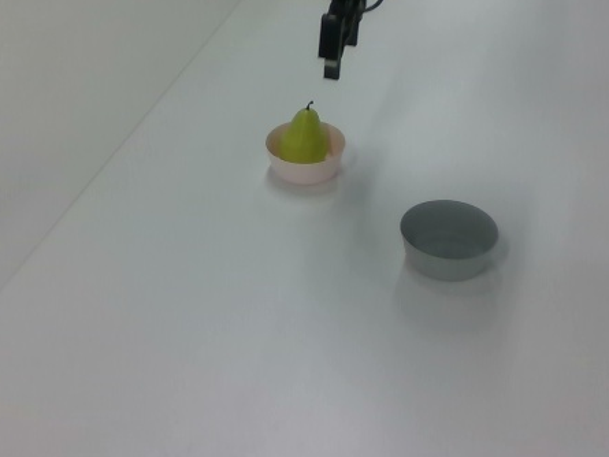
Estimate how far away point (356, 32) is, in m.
1.177
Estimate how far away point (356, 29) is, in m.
1.174
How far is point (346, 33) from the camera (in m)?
1.089
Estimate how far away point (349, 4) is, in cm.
108.1
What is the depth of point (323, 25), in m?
1.058
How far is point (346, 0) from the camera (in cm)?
106.2
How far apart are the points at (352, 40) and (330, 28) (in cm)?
13.8
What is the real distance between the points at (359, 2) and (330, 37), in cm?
8.1
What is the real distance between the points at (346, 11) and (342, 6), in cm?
1.1
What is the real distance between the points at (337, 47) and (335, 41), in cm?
0.8
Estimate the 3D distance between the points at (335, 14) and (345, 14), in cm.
1.8
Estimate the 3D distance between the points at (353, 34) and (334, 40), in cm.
12.8
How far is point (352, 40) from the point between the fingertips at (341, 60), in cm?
4.4
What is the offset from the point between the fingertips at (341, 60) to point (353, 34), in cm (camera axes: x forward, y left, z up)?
1.8, -2.0, 3.9
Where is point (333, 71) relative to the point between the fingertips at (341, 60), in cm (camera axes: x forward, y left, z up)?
-5.2, 1.8, -2.2
